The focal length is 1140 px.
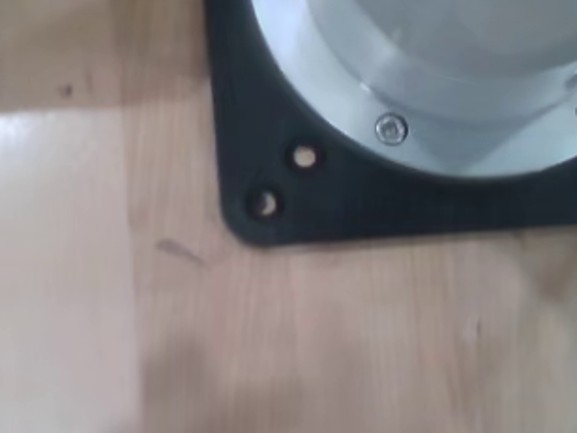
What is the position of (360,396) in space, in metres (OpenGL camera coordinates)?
(0.019, -0.048, -0.310)

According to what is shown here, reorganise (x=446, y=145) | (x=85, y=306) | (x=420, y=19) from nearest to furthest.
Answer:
1. (x=420, y=19)
2. (x=446, y=145)
3. (x=85, y=306)

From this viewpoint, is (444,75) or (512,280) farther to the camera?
(512,280)

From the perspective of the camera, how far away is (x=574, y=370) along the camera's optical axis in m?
0.316

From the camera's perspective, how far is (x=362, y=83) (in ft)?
0.917

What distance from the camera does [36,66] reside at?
31.8 centimetres

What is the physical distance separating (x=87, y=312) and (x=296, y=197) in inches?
2.54

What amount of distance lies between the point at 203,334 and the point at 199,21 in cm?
8.9

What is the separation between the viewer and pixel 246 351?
30.9 cm

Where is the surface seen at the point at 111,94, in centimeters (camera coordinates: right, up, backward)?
(-5.0, 3.4, -31.8)

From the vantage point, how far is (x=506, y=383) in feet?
1.030

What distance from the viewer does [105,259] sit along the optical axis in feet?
1.017

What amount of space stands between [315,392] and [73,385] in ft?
0.211

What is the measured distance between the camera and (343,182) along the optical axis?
0.992 feet

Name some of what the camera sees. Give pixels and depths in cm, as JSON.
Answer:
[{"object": "black base plate", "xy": [259, 186], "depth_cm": 31.3}]

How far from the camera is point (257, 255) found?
1.029 feet

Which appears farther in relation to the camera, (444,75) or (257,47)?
(257,47)

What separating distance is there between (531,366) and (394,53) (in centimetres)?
11.0
